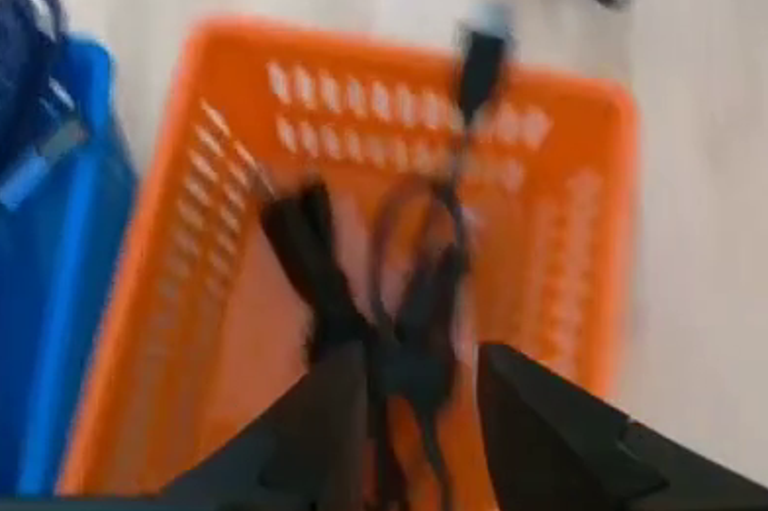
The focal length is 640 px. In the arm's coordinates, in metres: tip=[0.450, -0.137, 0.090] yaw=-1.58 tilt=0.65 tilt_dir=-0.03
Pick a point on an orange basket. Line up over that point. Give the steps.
Orange basket: at (559, 200)
Spot straight below the gripper: (400, 408)
Offset right in the picture ≈ 0.044 m
Offset up in the picture ≈ 0.055 m
Picture right, in the arm's axes = (cos(yaw), sin(yaw)) = (cos(-1.58), sin(-1.58)) = (-0.009, -1.000)
Picture up, in the arm's axes = (-sin(yaw), cos(yaw)) = (1.000, -0.009)
Move = offset right × picture right + offset up × picture up = 0.044 × (-0.009, -1.000) + 0.055 × (1.000, -0.009) = (0.055, -0.044) m
New position = tip + move = (0.450, -0.137) + (0.055, -0.044) = (0.505, -0.181) m
Distance to move = √(0.055² + (-0.044)²) = 0.070 m
Lined up already (within 0.02 m)? 0.070 ≥ 0.02, so no
